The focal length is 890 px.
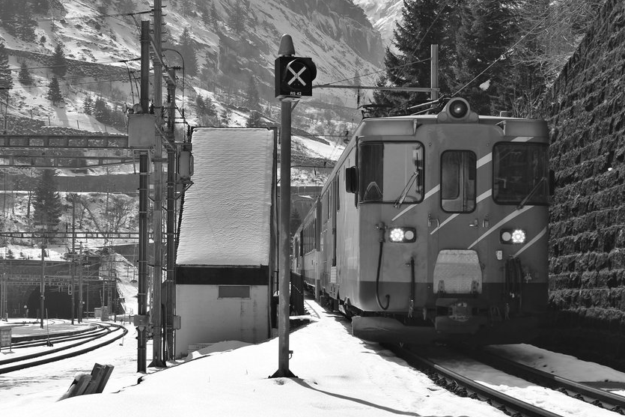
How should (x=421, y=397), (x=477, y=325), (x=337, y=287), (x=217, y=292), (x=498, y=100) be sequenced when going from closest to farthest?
(x=421, y=397)
(x=477, y=325)
(x=337, y=287)
(x=217, y=292)
(x=498, y=100)

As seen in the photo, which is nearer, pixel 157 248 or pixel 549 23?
pixel 157 248

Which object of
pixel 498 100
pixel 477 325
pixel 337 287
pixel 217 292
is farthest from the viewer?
pixel 498 100

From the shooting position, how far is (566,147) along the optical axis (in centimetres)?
1524

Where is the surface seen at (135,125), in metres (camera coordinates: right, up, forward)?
(-3.77, 1.77, 18.85)

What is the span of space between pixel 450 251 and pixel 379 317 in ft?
4.73

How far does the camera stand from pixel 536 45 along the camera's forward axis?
31122 mm

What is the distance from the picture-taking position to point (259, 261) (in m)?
22.7

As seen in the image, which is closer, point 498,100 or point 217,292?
point 217,292

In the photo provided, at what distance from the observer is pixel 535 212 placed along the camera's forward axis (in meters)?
12.9

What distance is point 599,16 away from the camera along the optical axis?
14.1m

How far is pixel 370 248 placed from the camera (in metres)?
12.7

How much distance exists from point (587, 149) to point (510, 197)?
207 cm

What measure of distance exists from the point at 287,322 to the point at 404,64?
35866mm

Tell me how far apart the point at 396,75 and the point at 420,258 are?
3407cm

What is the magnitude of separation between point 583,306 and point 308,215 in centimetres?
1636

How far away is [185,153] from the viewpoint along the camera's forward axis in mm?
21491

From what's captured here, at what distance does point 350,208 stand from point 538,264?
3.01m

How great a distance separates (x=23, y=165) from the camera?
1471 inches

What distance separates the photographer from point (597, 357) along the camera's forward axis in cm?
1303

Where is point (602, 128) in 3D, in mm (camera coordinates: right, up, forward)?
(4277, 1186, 13519)

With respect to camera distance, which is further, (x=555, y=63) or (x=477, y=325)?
(x=555, y=63)

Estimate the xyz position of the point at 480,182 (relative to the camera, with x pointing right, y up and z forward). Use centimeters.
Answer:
(237, 37, 1286)
